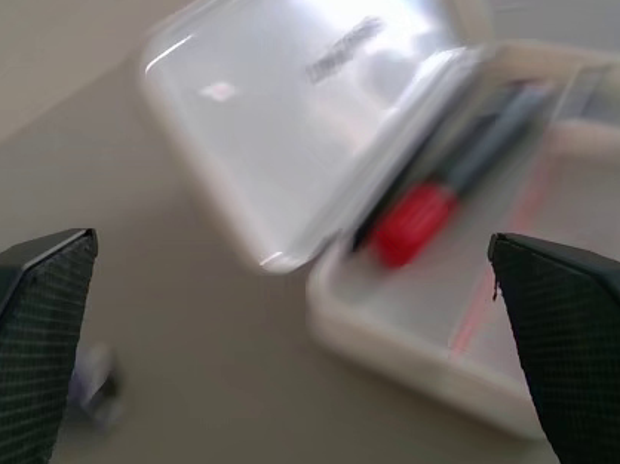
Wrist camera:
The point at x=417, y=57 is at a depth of 28.2 centimeters.
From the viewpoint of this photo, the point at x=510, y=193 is 25.3 centimeters away.
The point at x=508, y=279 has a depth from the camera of 10.2 centimeters.
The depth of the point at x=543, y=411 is 8.8 centimeters.
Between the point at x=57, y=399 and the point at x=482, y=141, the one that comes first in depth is the point at x=57, y=399.
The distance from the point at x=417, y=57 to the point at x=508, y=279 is 20.4 centimeters.
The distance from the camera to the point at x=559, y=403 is 8.4 centimeters.
